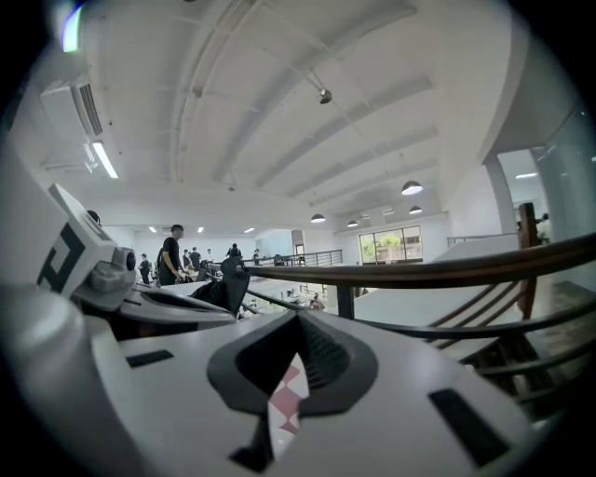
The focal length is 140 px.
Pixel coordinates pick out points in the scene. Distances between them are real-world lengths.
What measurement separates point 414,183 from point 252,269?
3743 mm

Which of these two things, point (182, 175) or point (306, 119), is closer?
point (306, 119)

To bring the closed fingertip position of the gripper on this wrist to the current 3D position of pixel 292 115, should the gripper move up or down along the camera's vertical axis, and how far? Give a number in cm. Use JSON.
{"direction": "up", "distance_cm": 252.5}

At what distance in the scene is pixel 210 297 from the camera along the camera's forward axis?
0.96 m

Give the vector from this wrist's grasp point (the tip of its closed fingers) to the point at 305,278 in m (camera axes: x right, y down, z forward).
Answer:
(0.040, 0.134, 0.571)

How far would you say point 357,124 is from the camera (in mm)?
2439

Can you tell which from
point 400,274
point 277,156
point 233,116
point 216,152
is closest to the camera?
point 400,274

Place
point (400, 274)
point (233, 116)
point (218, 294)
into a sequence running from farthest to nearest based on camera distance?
point (233, 116)
point (218, 294)
point (400, 274)

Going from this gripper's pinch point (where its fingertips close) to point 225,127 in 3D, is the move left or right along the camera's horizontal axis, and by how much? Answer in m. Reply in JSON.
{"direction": "left", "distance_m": 1.452}

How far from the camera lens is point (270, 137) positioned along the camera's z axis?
2767 mm

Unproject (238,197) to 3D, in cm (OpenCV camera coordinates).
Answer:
(-210.8, -150.3, 460.1)

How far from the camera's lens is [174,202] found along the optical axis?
3570 mm

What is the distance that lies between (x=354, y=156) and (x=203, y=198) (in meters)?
4.92

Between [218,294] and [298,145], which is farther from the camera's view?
[298,145]

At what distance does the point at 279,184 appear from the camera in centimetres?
472.2

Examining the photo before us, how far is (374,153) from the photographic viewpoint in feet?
10.40

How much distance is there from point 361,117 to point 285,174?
2.67 meters

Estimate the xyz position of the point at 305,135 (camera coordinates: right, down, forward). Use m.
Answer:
(0.160, -2.465, 2.880)

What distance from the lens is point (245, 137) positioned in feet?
8.07

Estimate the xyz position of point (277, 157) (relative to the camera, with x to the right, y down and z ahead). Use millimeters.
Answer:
(-608, -2261, 3539)

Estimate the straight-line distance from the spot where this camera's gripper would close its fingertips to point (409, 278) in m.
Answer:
0.43

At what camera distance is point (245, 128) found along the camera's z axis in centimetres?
234.0

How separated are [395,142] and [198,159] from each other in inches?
197.04

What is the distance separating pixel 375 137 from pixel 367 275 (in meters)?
3.87

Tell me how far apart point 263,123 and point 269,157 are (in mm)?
1356

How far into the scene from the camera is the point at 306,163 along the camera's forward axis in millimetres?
3784

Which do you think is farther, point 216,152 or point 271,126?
point 216,152
